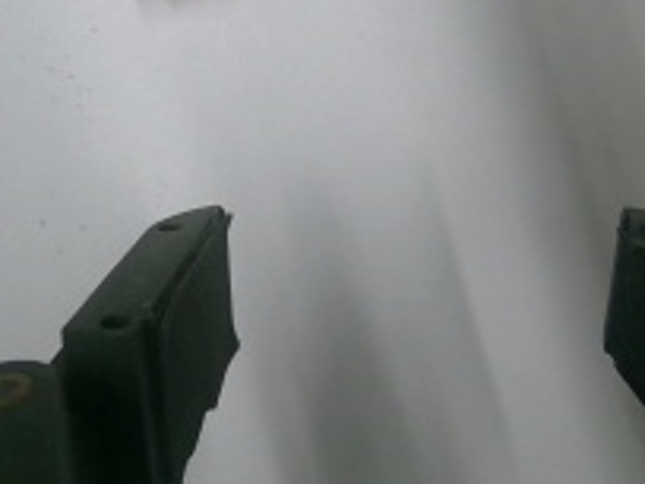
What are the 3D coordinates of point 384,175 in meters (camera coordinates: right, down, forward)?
(0.013, -0.014, 0.141)

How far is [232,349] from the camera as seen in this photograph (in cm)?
10.0

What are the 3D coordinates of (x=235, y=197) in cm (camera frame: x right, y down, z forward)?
(-1.7, -0.9, 14.1)

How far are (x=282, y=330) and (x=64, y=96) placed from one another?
0.214 ft

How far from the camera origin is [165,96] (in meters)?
0.143

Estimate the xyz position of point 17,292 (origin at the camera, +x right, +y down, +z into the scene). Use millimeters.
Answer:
(-61, 10, 141)

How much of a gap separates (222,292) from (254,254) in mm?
44

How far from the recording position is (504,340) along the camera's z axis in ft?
0.453

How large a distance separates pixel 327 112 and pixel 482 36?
3.6 cm

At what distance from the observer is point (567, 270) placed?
138 mm

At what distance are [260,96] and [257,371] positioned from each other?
2.20 inches

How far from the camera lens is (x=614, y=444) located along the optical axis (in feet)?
0.446

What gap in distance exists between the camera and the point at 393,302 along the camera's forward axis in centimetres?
13.9

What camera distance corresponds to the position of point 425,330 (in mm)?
139

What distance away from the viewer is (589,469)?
136 millimetres

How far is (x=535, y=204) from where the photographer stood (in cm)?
13.9

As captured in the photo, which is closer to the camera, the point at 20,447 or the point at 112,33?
the point at 20,447

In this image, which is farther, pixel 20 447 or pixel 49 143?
pixel 49 143

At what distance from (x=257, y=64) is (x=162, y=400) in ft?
0.284

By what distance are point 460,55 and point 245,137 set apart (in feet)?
0.157
